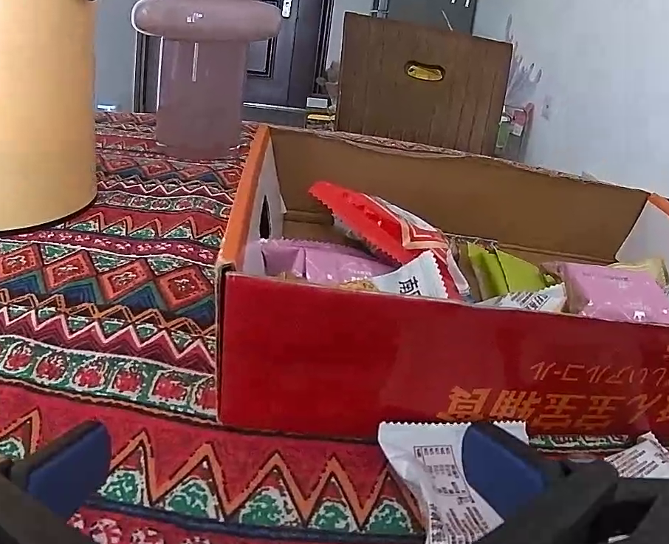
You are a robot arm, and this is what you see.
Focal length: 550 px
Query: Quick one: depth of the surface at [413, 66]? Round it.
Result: 120 cm
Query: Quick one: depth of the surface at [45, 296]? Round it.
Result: 27 cm
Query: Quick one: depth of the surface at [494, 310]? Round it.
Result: 18 cm
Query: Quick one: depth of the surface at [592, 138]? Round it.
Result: 156 cm
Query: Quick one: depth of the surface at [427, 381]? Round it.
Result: 20 cm
